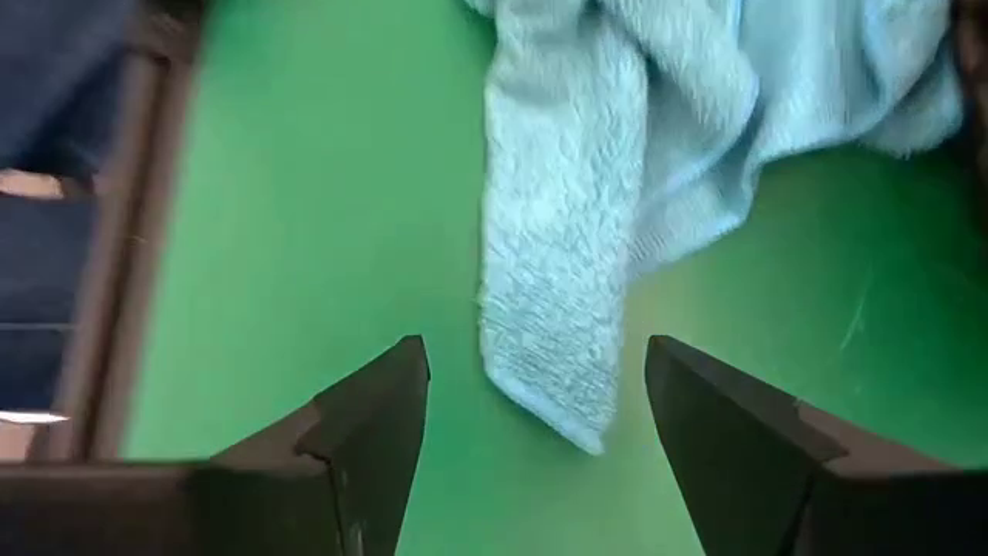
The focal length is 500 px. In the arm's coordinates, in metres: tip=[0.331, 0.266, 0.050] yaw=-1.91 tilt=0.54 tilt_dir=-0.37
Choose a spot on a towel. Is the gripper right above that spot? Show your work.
Towel: at (653, 94)
Spot straight below the gripper: (524, 362)
Offset right in the image ≈ 0.041 m
Offset up in the image ≈ 0.085 m
Image right, in the arm's axes = (cos(yaw), sin(yaw)) = (cos(-1.91), sin(-1.91)) = (-0.333, -0.943)
Image up, in the arm's axes = (-sin(yaw), cos(yaw)) = (0.943, -0.333)
Move = offset right · image right + offset up · image up = 0.041 · (-0.333, -0.943) + 0.085 · (0.943, -0.333) = (0.067, -0.067) m
New position = tip + move = (0.331, 0.266) + (0.067, -0.067) = (0.398, 0.199) m
Distance to move = √(0.067² + (-0.067)²) = 0.095 m
Lined up (within 0.02 m)? 0.095 ≥ 0.02, so no
